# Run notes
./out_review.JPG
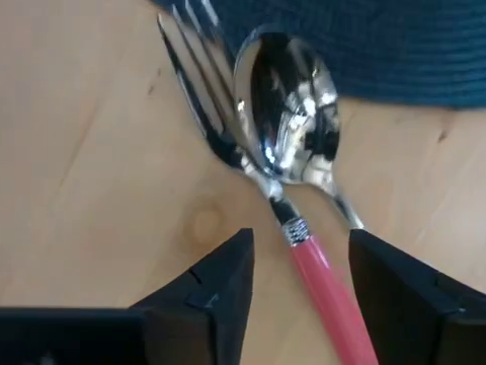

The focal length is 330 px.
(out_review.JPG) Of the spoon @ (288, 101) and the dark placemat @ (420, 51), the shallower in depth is the spoon.
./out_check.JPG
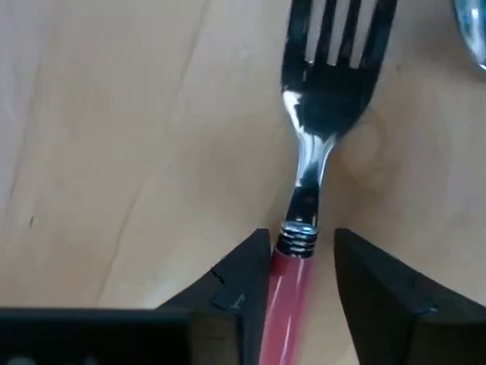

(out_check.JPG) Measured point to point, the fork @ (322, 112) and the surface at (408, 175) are 3.1 centimetres apart.
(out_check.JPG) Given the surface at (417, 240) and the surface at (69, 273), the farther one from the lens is the surface at (69, 273).
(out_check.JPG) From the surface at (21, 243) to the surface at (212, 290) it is 9.9 centimetres.
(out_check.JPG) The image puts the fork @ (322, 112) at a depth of 9.0 centimetres.
